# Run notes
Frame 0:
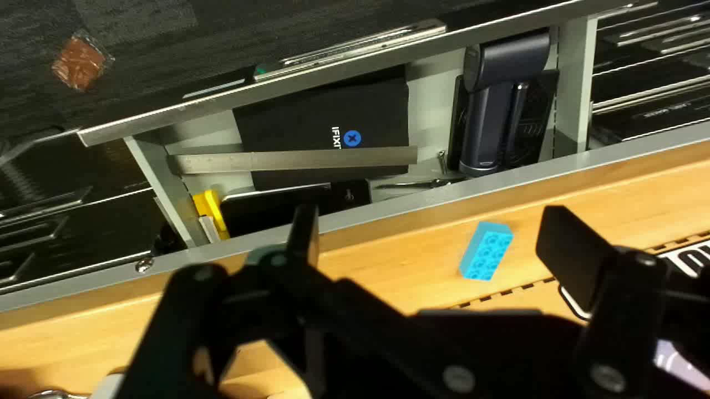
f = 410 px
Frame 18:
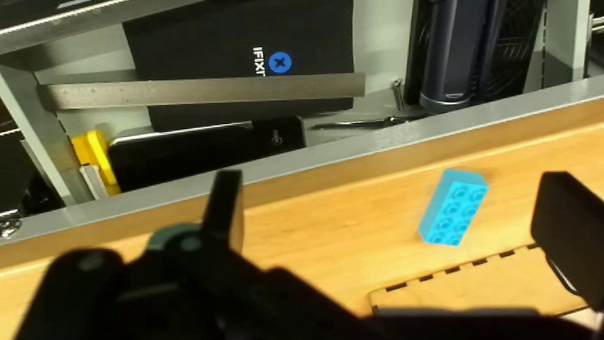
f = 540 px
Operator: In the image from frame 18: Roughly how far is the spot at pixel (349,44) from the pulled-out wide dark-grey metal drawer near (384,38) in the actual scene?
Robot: roughly 6.6 centimeters
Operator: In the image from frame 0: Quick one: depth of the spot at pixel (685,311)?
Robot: roughly 11.2 centimeters
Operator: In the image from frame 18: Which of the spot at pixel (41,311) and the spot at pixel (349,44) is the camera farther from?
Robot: the spot at pixel (349,44)
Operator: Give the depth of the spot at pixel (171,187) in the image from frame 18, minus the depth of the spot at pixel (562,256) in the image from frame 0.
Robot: 37.2 centimeters
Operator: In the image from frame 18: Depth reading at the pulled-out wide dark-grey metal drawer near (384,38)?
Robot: roughly 55.2 centimeters
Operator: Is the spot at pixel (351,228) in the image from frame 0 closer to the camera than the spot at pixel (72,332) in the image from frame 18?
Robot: no
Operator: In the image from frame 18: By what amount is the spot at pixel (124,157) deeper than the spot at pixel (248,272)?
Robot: roughly 45.1 centimeters
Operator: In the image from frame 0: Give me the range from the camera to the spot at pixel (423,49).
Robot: roughly 44.1 centimeters
